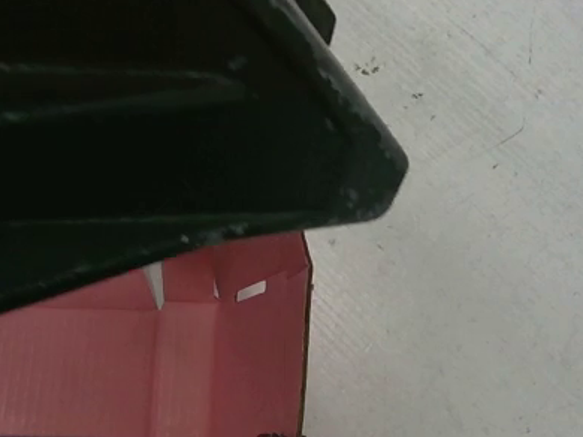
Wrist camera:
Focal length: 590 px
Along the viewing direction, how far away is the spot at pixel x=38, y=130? Approximately 62 mm
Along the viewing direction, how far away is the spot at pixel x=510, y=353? Approximately 234 mm
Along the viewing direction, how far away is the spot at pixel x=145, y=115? Approximately 65 mm
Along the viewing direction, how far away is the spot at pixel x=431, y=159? Approximately 250 mm
